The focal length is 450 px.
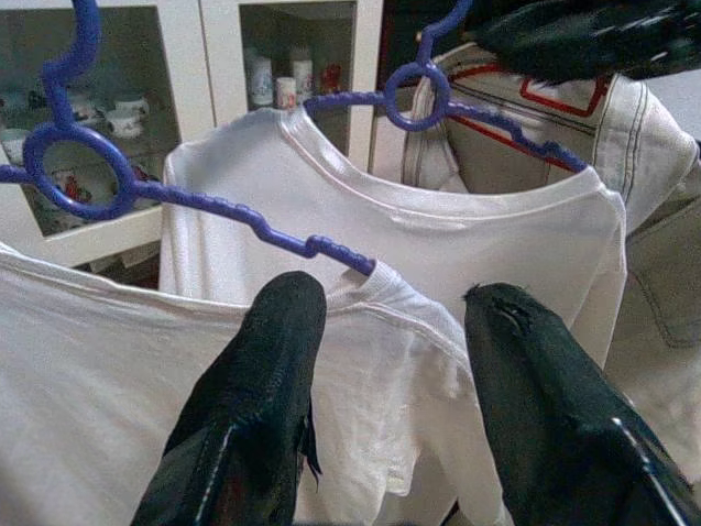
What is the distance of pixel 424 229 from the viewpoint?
0.344 meters

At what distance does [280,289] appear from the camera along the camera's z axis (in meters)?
0.091

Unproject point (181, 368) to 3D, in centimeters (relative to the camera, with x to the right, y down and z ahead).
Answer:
(-9.8, 6.1, 25.8)

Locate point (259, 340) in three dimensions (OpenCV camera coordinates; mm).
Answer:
(-15, 13, 73)

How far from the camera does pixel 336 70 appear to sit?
36.11 inches

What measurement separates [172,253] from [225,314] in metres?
0.167

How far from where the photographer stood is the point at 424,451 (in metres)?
0.330

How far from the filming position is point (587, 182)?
0.323 metres

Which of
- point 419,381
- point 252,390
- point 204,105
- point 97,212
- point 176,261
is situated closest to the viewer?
point 252,390

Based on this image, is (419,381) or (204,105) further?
(204,105)

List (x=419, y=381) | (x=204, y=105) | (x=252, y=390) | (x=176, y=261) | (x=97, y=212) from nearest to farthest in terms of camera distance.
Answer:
1. (x=252, y=390)
2. (x=97, y=212)
3. (x=419, y=381)
4. (x=176, y=261)
5. (x=204, y=105)

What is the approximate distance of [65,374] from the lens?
26.4 cm

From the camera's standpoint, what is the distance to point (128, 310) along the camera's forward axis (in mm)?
237

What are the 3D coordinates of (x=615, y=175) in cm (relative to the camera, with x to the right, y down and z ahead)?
(23.4, -7.7, 38.8)

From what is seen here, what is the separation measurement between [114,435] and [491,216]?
1.007 feet

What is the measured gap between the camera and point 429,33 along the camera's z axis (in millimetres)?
244

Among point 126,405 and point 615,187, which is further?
point 615,187

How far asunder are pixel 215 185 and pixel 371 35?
2.184 feet

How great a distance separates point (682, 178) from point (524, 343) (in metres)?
0.400

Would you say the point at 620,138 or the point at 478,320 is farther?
the point at 620,138

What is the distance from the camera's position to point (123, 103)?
751 mm

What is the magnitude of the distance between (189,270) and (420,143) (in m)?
0.267

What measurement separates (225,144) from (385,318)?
181 mm
